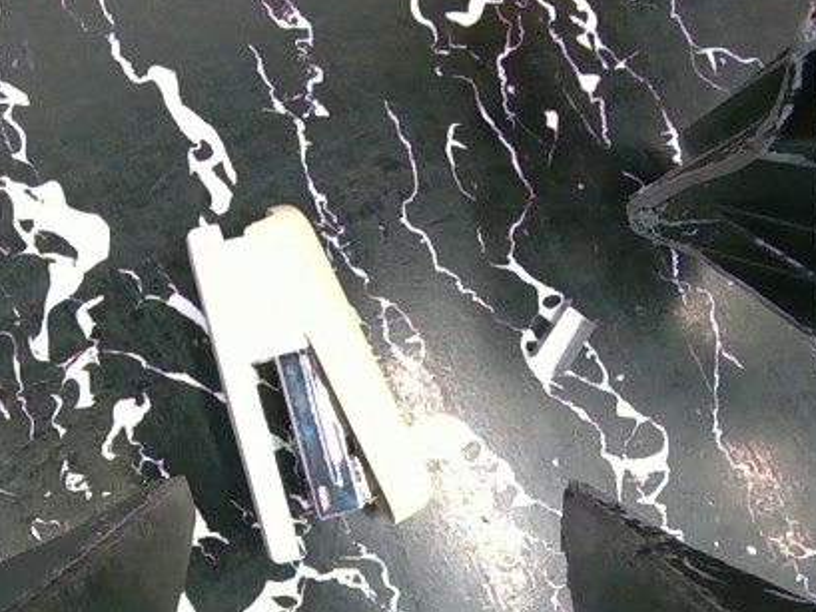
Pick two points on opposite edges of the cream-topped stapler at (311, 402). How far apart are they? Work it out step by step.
Actual size ~ 9.1 cm
Edges: (252, 224), (347, 510)
Size in the image = sqrt((347 - 252)**2 + (510 - 224)**2) = 301 px
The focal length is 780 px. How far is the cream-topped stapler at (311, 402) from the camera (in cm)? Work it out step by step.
Depth = focal length * actual size / size in the image = 780 * 9.1 / 301 = 23.6 cm
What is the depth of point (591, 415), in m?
0.28
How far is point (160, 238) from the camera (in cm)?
25.3
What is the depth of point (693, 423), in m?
0.29
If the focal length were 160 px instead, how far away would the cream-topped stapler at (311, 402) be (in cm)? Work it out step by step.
Depth = focal length * actual size / size in the image = 160 * 9.1 / 301 = 4.8 cm
